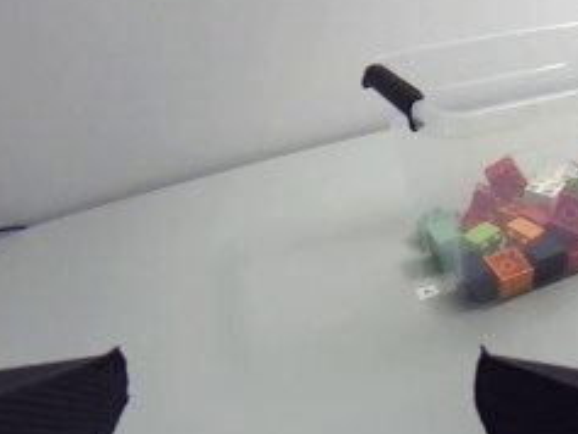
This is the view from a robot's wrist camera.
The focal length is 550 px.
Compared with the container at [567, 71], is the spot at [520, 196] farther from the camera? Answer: No
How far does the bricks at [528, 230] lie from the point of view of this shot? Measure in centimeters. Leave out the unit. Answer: 39.5
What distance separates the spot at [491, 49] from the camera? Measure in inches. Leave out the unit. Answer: 19.2
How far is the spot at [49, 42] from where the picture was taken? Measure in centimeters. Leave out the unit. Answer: 66.9
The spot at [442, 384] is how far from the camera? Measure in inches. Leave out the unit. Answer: 14.6
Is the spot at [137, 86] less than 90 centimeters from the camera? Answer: Yes
